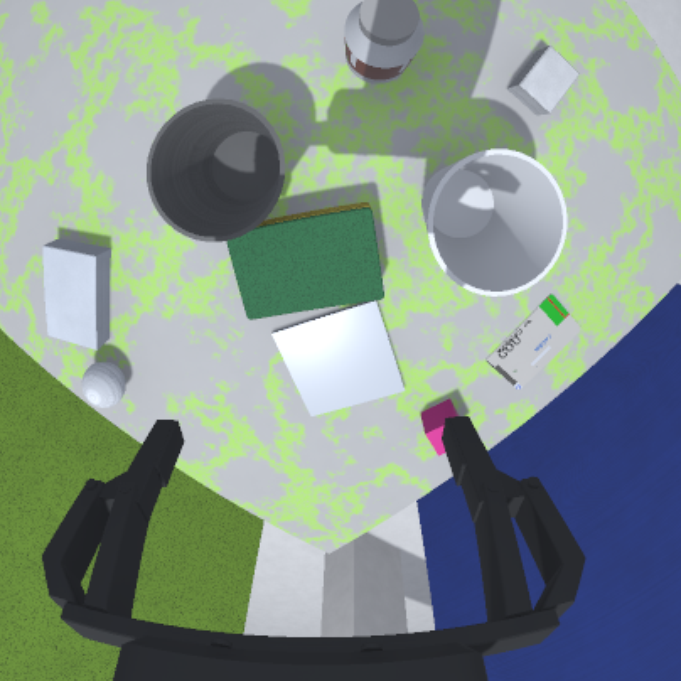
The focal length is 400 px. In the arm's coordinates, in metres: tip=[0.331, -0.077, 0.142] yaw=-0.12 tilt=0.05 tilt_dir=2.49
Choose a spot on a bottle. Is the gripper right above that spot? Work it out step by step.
Bottle: at (383, 36)
Spot straight below the gripper: (327, 301)
Gap right in the image ~ 0.032 m
Gap up in the image ~ 0.166 m
Image right, in the arm's axes = (cos(yaw), sin(yaw)) = (cos(-0.12), sin(-0.12)) = (0.993, -0.120)
Image up, in the arm's axes = (-sin(yaw), cos(yaw)) = (0.120, 0.993)
Move = gap right * image right + gap up * image up = 0.032 * (0.993, -0.120) + 0.166 * (0.120, 0.993) = (0.052, 0.161) m
Goal = tip + move = (0.331, -0.077) + (0.052, 0.161) = (0.383, 0.084) m
Distance to move = sqrt(0.052**2 + 0.161**2) = 0.169 m
Lined up (within 0.02 m)? 0.169 >= 0.02, so no
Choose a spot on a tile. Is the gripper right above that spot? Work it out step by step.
Tile: at (341, 358)
Spot straight below the gripper: (327, 301)
Gap right in the image ~ 0.009 m
Gap up in the image ~ -0.063 m
Image right, in the arm's axes = (cos(yaw), sin(yaw)) = (cos(-0.12), sin(-0.12)) = (0.993, -0.120)
Image up, in the arm's axes = (-sin(yaw), cos(yaw)) = (0.120, 0.993)
Move = gap right * image right + gap up * image up = 0.009 * (0.993, -0.120) + (-0.063) * (0.120, 0.993) = (0.001, -0.064) m
Goal = tip + move = (0.331, -0.077) + (0.001, -0.064) = (0.332, -0.141) m
Distance to move = sqrt(0.001**2 + (-0.064)**2) = 0.064 m
Lined up (within 0.02 m)? 0.064 >= 0.02, so no
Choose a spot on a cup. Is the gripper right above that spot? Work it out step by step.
Cup: at (216, 171)
Spot straight below the gripper: (327, 301)
Gap right in the image ~ -0.083 m
Gap up in the image ~ 0.095 m
Image right, in the arm's axes = (cos(yaw), sin(yaw)) = (cos(-0.12), sin(-0.12)) = (0.993, -0.120)
Image up, in the arm's axes = (-sin(yaw), cos(yaw)) = (0.120, 0.993)
Move = gap right * image right + gap up * image up = -0.083 * (0.993, -0.120) + 0.095 * (0.120, 0.993) = (-0.071, 0.104) m
Goal = tip + move = (0.331, -0.077) + (-0.071, 0.104) = (0.260, 0.027) m
Distance to move = sqrt((-0.071)**2 + 0.104**2) = 0.126 m
Lined up (within 0.02 m)? 0.126 >= 0.02, so no
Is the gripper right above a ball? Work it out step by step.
Ball: at (103, 385)
Spot straight below the gripper: (327, 301)
Gap right in the image ~ -0.209 m
Gap up in the image ~ -0.075 m
Image right, in the arm's axes = (cos(yaw), sin(yaw)) = (cos(-0.12), sin(-0.12)) = (0.993, -0.120)
Image up, in the arm's axes = (-sin(yaw), cos(yaw)) = (0.120, 0.993)
Move = gap right * image right + gap up * image up = -0.209 * (0.993, -0.120) + (-0.075) * (0.120, 0.993) = (-0.217, -0.049) m
Goal = tip + move = (0.331, -0.077) + (-0.217, -0.049) = (0.114, -0.126) m
Distance to move = sqrt((-0.217)**2 + (-0.049)**2) = 0.222 m
Lined up (within 0.02 m)? 0.222 >= 0.02, so no
